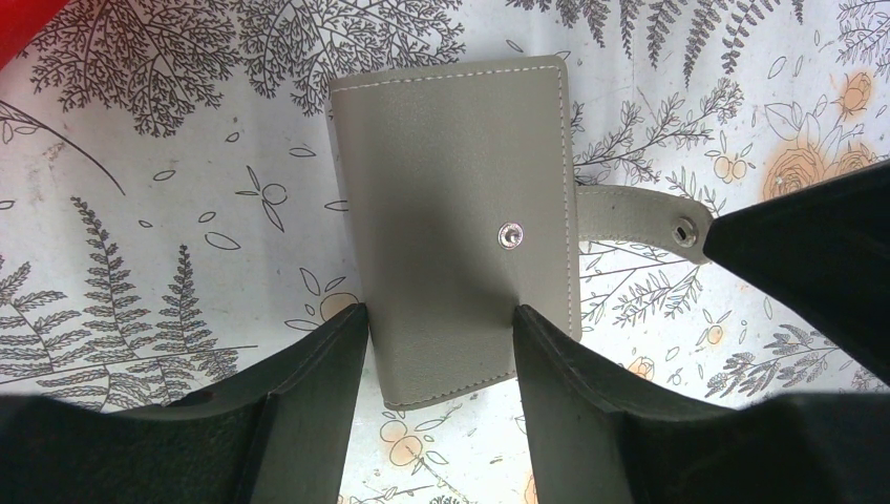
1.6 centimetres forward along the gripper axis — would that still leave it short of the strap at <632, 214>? yep
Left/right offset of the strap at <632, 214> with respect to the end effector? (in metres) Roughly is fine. 0.07 metres to the right
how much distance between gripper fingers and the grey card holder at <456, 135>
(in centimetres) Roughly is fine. about 6 centimetres
